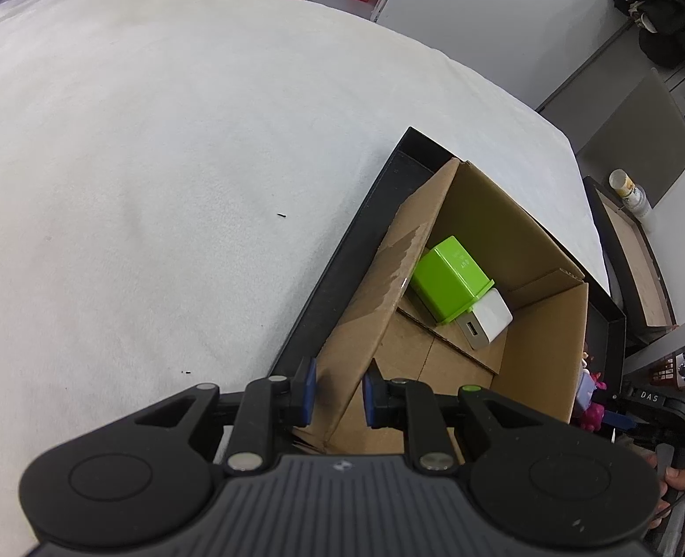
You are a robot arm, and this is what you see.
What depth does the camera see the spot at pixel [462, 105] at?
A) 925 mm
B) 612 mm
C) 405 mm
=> C) 405 mm
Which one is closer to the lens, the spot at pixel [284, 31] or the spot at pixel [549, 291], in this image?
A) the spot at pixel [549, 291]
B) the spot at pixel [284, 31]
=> A) the spot at pixel [549, 291]
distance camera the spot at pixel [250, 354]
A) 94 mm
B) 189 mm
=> B) 189 mm
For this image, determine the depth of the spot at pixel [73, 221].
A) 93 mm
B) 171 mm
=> B) 171 mm
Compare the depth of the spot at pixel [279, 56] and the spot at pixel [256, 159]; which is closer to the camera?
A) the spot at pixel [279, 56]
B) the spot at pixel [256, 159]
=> B) the spot at pixel [256, 159]
